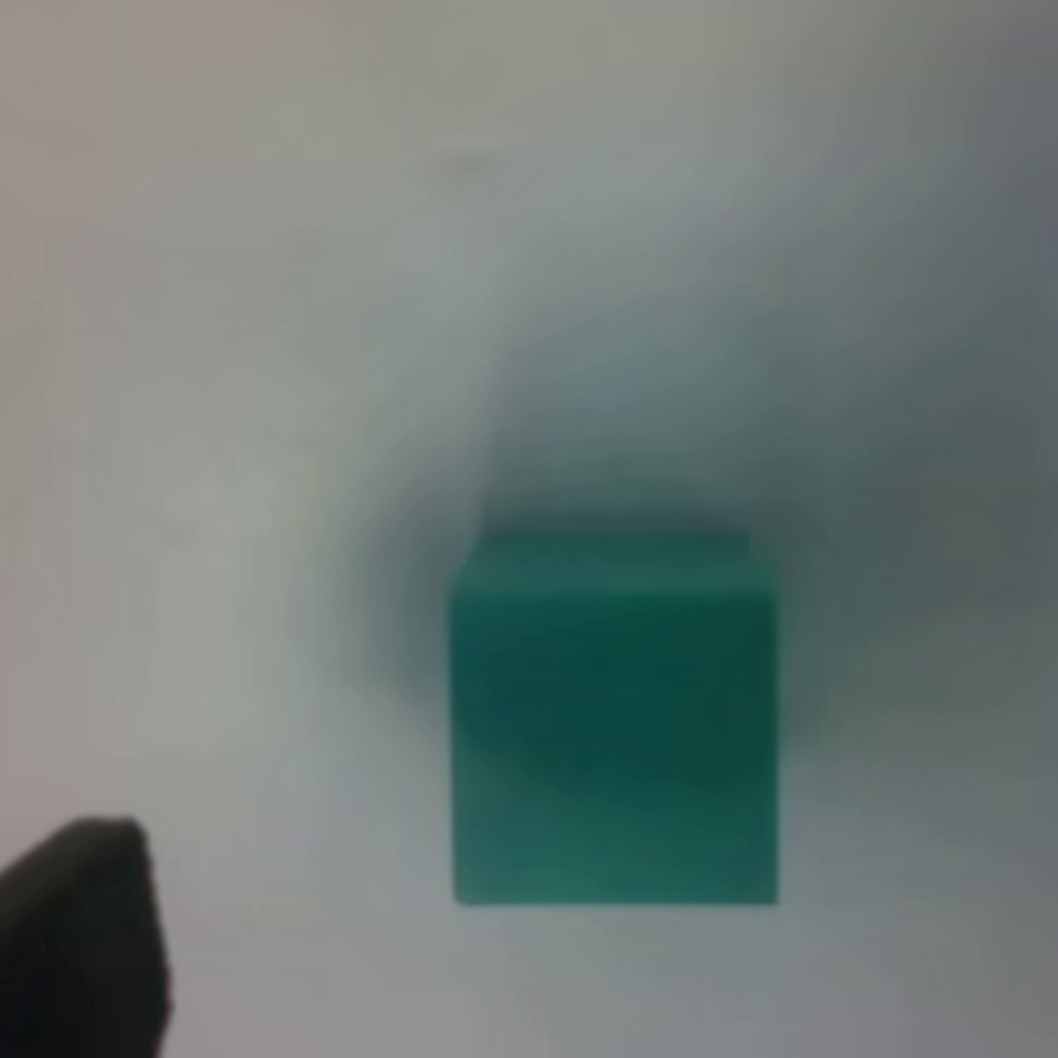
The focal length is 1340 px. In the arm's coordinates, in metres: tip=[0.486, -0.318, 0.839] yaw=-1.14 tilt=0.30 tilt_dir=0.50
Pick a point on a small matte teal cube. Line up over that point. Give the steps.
Small matte teal cube: at (613, 730)
Spot straight below the gripper: (631, 770)
Offset right in the picture ~ -0.002 m
Offset up in the picture ~ 0.004 m
Picture right, in the arm's axes = (cos(yaw), sin(yaw)) = (cos(-1.14), sin(-1.14)) = (0.418, -0.909)
Picture up, in the arm's axes = (-sin(yaw), cos(yaw)) = (0.909, 0.418)
Move = offset right * picture right + offset up * picture up = -0.002 * (0.418, -0.909) + 0.004 * (0.909, 0.418) = (0.003, 0.003) m
New position = tip + move = (0.486, -0.318) + (0.003, 0.003) = (0.489, -0.315) m
Length of the move = sqrt(0.003**2 + 0.003**2) = 0.004 m
Lined up already (within 0.02 m)? 0.004 < 0.02, so yes
